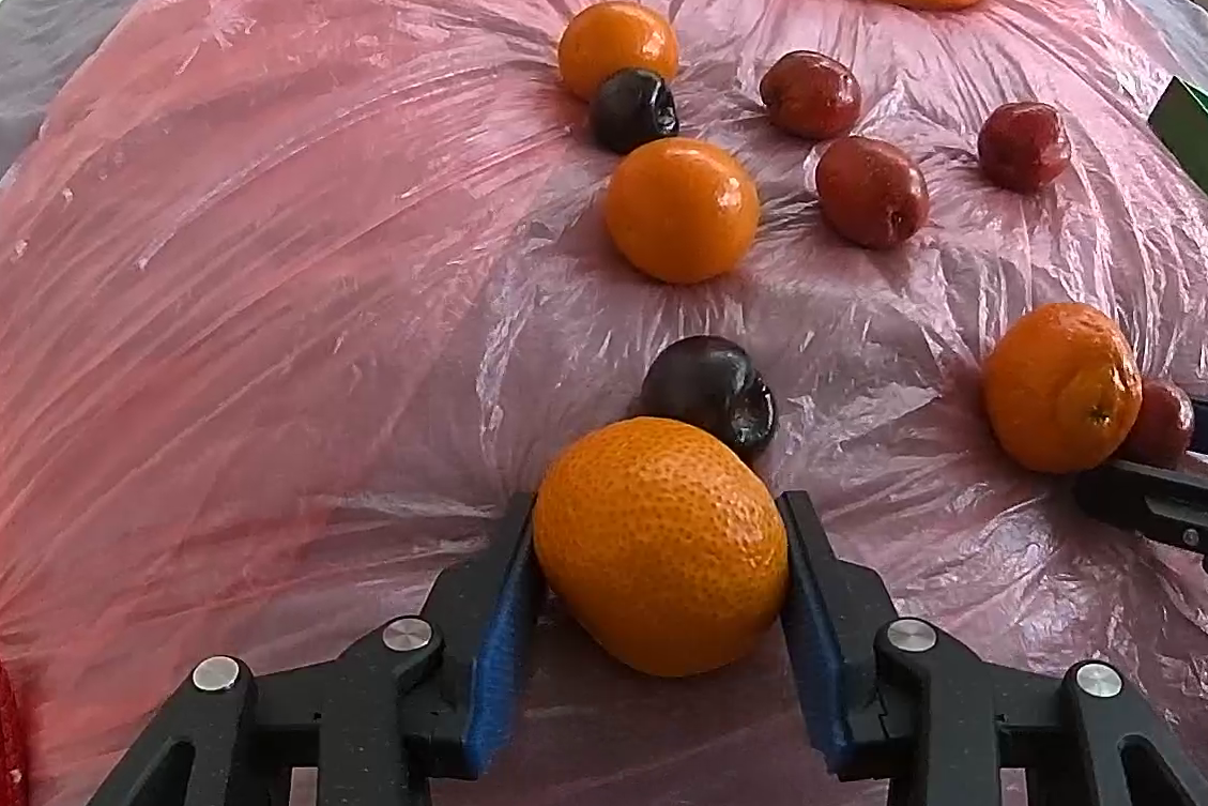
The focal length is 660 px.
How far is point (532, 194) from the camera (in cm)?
16.5
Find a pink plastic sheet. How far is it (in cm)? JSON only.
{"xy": [277, 261], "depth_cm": 13.7}
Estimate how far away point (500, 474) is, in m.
0.12
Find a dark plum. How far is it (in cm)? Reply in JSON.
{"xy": [716, 395], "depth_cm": 12.3}
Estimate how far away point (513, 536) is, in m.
0.10
